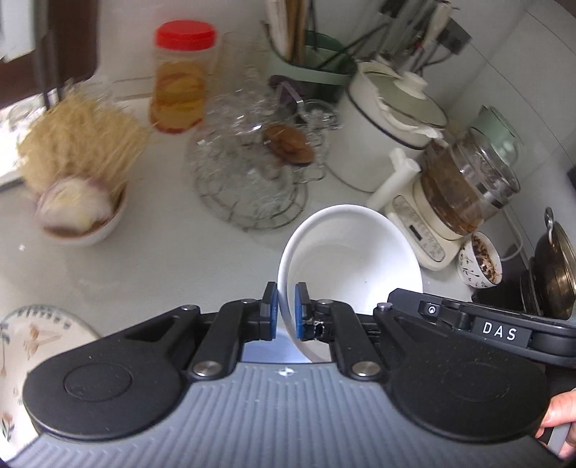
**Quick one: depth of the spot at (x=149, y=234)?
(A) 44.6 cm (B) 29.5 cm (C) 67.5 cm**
(B) 29.5 cm

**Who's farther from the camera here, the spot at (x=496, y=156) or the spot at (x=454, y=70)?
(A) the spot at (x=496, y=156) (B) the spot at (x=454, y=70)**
(B) the spot at (x=454, y=70)

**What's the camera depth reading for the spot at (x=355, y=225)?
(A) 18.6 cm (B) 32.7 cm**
(A) 18.6 cm

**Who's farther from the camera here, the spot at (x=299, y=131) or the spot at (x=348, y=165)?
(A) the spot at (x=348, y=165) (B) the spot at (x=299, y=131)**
(A) the spot at (x=348, y=165)

